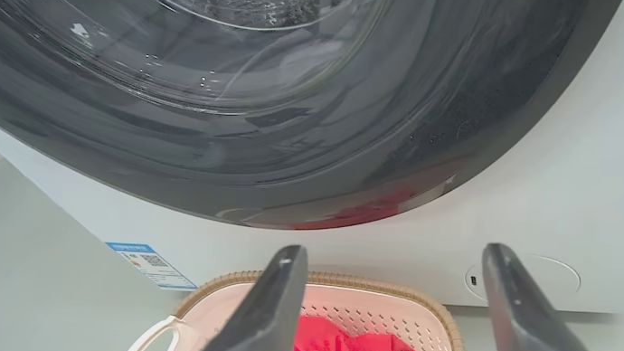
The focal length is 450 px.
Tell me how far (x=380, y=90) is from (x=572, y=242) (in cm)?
22.3

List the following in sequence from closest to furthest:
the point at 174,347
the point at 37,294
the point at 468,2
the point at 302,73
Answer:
the point at 468,2
the point at 302,73
the point at 174,347
the point at 37,294

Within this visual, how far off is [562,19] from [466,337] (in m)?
0.381

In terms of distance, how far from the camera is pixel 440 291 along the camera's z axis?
18.09 inches

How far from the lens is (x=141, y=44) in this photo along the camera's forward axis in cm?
36.7

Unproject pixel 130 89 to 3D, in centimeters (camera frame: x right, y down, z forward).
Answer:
(-12.9, -6.0, 37.2)

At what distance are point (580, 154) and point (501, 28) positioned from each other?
0.124 m

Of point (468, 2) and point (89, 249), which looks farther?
point (89, 249)

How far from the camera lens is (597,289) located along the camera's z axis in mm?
388

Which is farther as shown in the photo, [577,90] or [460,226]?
[460,226]

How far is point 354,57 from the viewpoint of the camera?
0.293 metres

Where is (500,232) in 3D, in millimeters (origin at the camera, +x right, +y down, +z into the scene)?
(164, 47, 368)

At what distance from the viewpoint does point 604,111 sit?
0.265 meters

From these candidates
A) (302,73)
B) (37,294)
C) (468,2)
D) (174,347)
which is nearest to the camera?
(468,2)

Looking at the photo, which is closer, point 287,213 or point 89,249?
point 287,213

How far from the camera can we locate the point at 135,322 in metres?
0.677

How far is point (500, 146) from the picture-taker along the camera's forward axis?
0.276 m

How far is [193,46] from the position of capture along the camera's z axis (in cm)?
35.7

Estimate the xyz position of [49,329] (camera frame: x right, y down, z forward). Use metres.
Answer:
(-0.390, 0.234, 0.726)

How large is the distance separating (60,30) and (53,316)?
54.1cm

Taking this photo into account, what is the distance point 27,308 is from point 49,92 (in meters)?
0.545

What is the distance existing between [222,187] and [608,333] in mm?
420

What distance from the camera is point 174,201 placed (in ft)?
1.336
